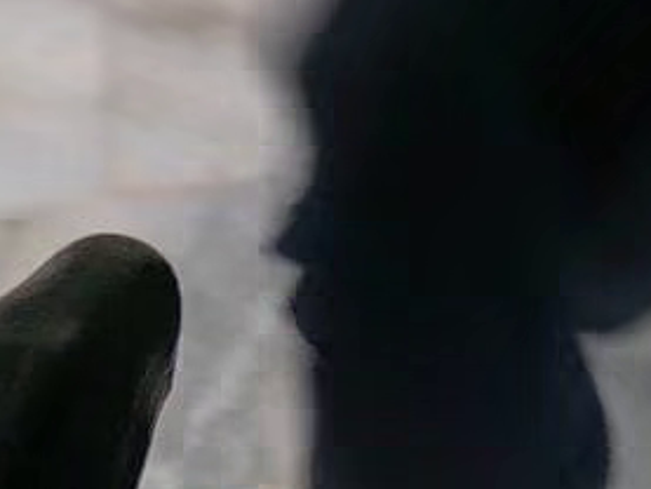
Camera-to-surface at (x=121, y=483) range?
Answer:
8.5 cm.
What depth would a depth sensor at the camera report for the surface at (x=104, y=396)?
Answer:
7.9 cm.
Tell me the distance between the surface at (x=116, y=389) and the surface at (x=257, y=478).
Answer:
61.8 cm.
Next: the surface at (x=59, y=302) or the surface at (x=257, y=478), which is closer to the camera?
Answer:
The surface at (x=59, y=302).
